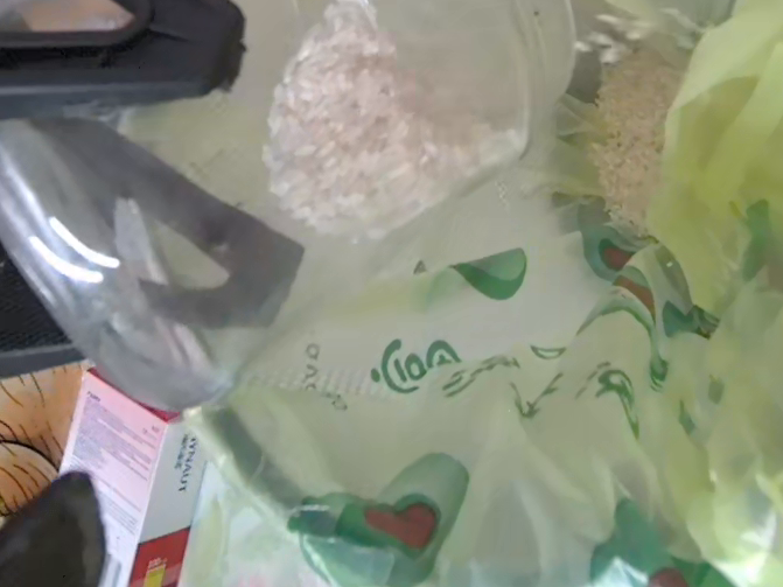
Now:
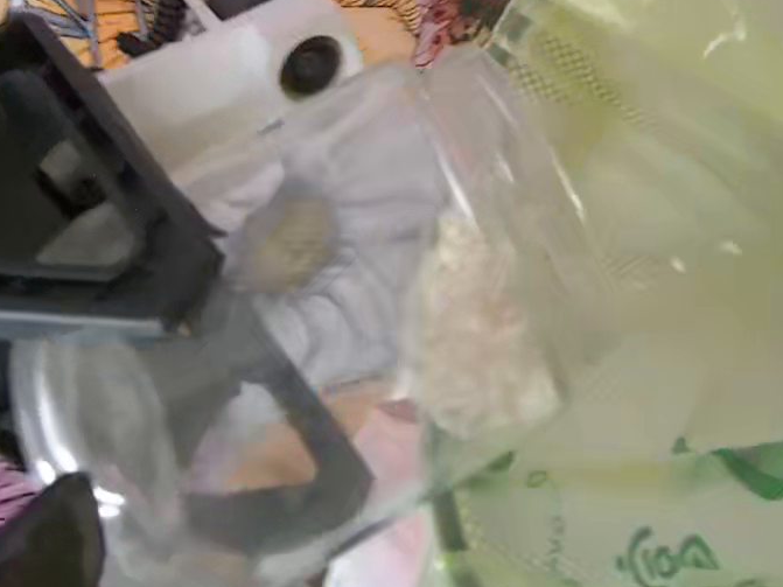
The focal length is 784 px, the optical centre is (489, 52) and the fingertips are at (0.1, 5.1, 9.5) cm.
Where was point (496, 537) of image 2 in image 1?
[260, 374]
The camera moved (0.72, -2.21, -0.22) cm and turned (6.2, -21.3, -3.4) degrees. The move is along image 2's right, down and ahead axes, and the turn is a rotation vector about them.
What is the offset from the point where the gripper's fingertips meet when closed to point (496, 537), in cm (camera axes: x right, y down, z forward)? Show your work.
Match in image 1: (260, 374)
Lens distortion: small, but non-square pixels can throw off triangulation
Depth ≈ 22.6 cm
Right of the camera ≈ 0.2 cm
Down from the camera ≈ 13.0 cm
From the fingertips = (right, down, depth) − fingertips = (0.2, 13.0, 22.6) − (0.1, 5.1, 9.5) = (0.1, 7.9, 13.1) cm
Would closing now pinch that exact spot? no
